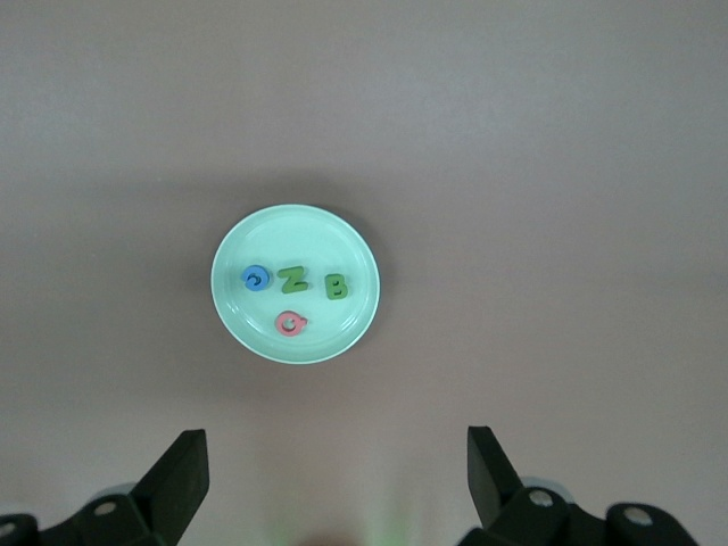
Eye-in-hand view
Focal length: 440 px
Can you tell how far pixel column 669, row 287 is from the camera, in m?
0.54 m
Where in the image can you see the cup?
can't see any cup
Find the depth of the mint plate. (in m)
0.55 m
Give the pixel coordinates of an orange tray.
can't see any orange tray
